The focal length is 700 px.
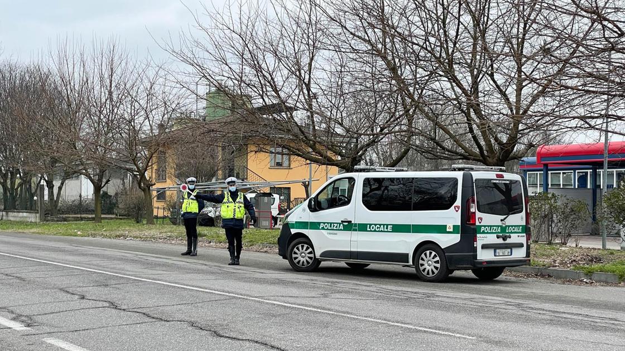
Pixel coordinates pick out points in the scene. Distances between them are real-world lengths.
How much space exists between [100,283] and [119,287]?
2.11 feet

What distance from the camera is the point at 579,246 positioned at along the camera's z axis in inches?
762

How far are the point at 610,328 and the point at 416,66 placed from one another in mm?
9391

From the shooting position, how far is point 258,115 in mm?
18766

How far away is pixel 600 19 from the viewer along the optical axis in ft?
39.1

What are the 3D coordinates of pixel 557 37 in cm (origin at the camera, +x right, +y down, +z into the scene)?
(430, -244, 1229)

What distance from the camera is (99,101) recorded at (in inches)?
1265

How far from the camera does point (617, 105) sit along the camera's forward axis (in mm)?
13305

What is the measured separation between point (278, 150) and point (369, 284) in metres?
13.1

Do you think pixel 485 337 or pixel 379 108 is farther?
pixel 379 108

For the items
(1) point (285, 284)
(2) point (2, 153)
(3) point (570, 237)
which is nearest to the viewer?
(1) point (285, 284)

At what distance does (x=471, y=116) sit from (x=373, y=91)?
8.59ft

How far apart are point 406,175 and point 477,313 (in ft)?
14.5

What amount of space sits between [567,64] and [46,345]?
9.88 m

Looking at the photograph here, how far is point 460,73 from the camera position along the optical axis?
55.0 feet

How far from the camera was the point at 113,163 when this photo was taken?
101 ft

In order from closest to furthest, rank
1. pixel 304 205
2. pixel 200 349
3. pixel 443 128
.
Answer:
pixel 200 349 < pixel 304 205 < pixel 443 128

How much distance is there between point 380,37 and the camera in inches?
674

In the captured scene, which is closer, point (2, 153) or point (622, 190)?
point (622, 190)

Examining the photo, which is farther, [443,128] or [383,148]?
[383,148]

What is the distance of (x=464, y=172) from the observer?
12.0 meters

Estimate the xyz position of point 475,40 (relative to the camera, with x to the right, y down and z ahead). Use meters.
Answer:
(3.67, -3.04, 15.78)

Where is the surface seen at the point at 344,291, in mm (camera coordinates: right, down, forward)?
(483, 1773, 10703)
